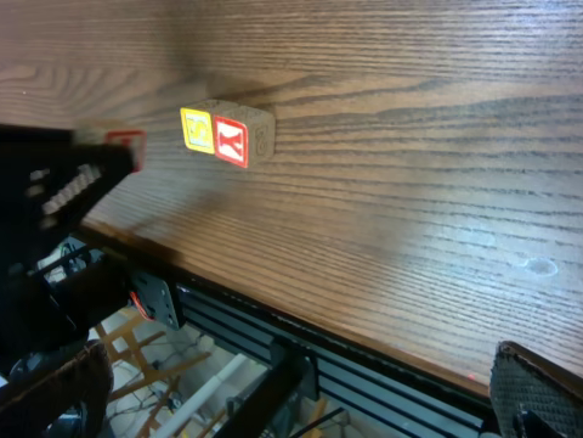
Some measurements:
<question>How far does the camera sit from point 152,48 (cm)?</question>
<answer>31 cm</answer>
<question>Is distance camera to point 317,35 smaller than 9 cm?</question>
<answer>no</answer>
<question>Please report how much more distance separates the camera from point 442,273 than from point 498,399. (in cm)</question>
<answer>15 cm</answer>
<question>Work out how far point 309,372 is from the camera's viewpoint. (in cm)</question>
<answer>33 cm</answer>
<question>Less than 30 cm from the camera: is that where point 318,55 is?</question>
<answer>yes</answer>
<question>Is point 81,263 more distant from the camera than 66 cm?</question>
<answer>no</answer>
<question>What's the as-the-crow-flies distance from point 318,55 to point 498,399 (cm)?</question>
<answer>20 cm</answer>
